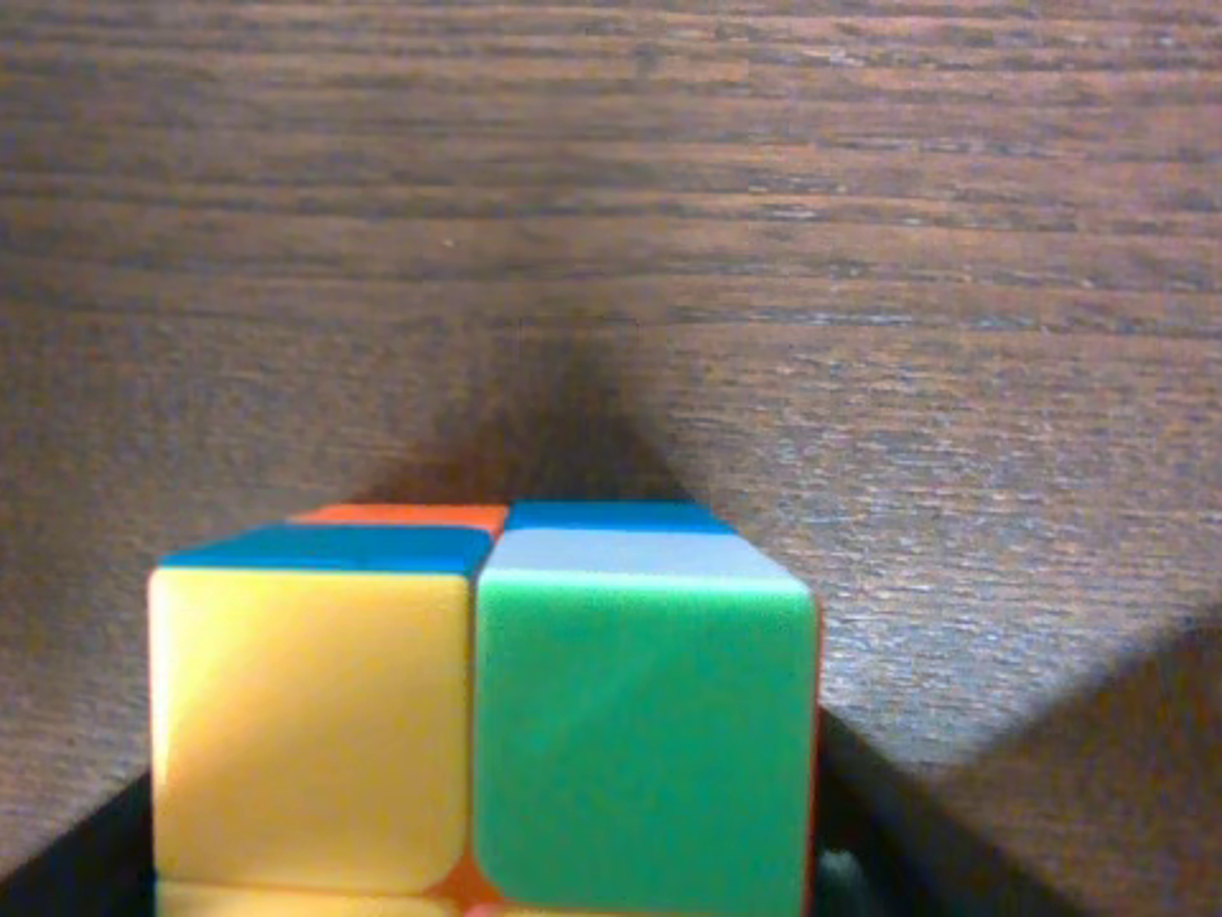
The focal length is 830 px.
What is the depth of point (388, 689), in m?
0.062
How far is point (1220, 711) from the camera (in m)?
0.103
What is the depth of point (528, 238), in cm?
10.7
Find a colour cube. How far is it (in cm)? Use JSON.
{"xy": [484, 691], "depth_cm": 6.1}
